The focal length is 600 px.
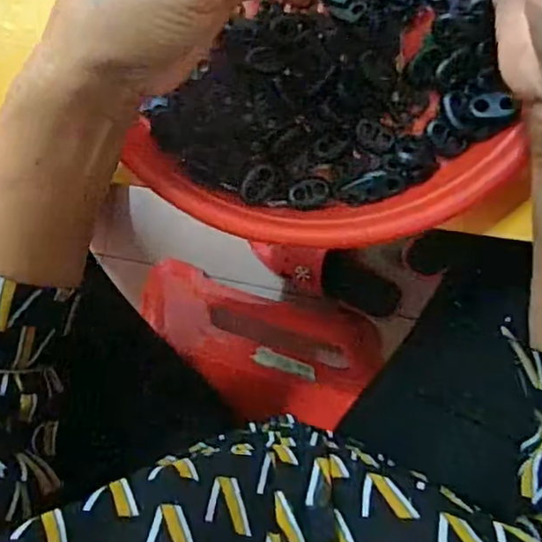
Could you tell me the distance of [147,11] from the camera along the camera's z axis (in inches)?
7.29

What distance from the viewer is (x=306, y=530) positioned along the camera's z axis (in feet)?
0.896

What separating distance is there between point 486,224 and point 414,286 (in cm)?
49.7

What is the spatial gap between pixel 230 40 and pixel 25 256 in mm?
143

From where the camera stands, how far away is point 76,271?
0.275m

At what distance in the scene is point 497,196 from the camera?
1.029ft

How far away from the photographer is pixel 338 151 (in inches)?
11.68

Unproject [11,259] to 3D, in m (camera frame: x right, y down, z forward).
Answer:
(-0.113, -0.005, 0.242)

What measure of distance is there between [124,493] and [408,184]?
0.190 meters

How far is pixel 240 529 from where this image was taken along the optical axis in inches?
10.29

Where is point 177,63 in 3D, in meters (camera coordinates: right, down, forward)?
(-0.036, -0.080, 0.219)

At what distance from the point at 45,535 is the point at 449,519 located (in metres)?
0.158

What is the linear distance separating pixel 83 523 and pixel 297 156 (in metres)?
0.187

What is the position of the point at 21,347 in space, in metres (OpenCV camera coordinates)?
(-0.119, 0.036, 0.270)

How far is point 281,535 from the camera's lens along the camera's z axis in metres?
0.266

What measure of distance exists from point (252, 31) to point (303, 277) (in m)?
0.494

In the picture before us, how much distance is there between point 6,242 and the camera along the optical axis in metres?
0.238

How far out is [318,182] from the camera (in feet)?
0.974
